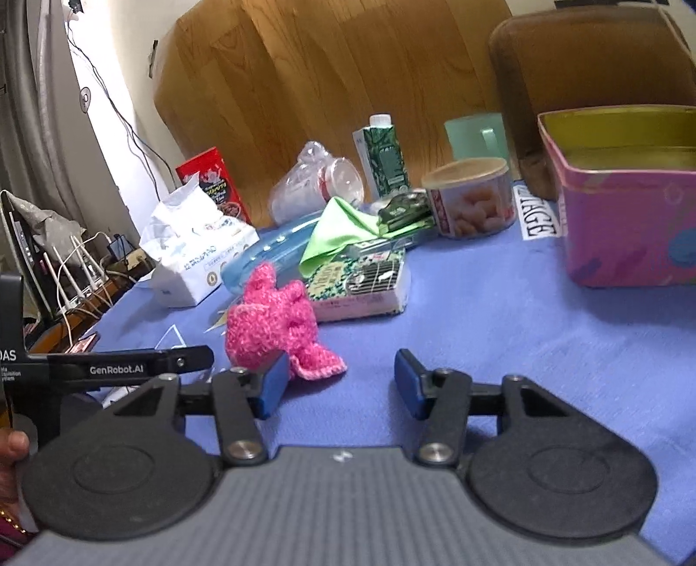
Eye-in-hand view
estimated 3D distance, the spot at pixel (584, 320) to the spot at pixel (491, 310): 0.059 metres
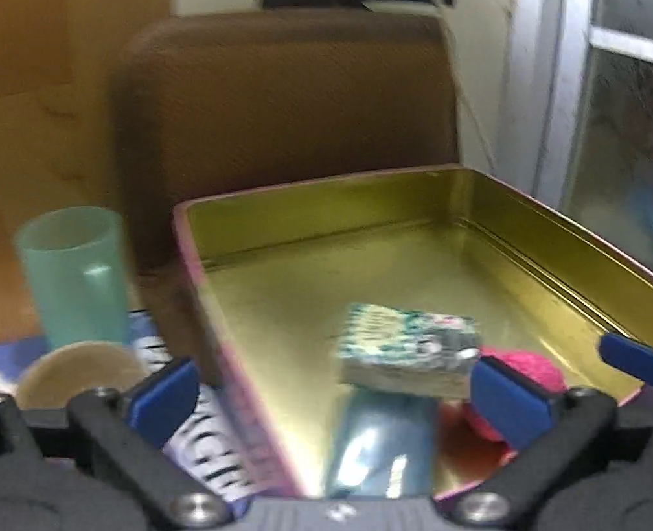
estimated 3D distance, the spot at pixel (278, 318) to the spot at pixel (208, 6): 0.277 metres
